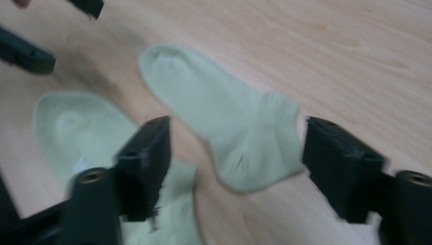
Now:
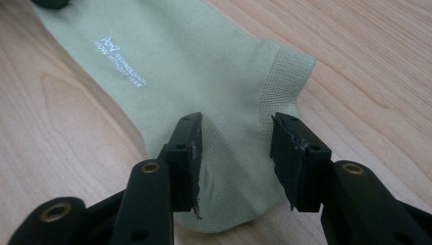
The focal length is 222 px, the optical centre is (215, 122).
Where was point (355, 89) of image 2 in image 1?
[333, 113]
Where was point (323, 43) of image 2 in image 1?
[311, 87]
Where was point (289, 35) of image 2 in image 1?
[289, 83]
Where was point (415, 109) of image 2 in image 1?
[374, 123]
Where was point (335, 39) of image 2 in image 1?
[318, 84]
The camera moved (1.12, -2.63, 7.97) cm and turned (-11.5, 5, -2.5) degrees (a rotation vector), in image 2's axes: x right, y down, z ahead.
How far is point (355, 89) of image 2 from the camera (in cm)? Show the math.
In image 1: (333, 113)
Lens distortion: small
Corrected for the turn = (333, 113) rotated by (11.5, -5, 2.5) degrees = (313, 73)
Disparity in x = 313 − 355 = -42 px
Pixels from centre = 313 − 215 = 98 px
Depth = (focal length × move right − pixels from centre × move ahead) ÷ disparity = (222 × 1.12 − 98 × 7.97) ÷ (-42) = (248.64 − 781.06) ÷ (-42) = -532.42 ÷ (-42) = 12.7 cm
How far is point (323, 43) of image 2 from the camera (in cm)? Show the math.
In image 1: (311, 87)
Lens distortion: small
Corrected for the turn = (311, 87) rotated by (11.5, -5, 2.5) degrees = (295, 45)
Disparity in x = 295 − 323 = -28 px
Pixels from centre = 295 − 215 = 80 px
Depth = (focal length × move right − pixels from centre × move ahead) ÷ disparity = (222 × 1.12 − 80 × 7.97) ÷ (-28) = (248.64 − 637.6) ÷ (-28) = -388.96 ÷ (-28) = 13.9 cm
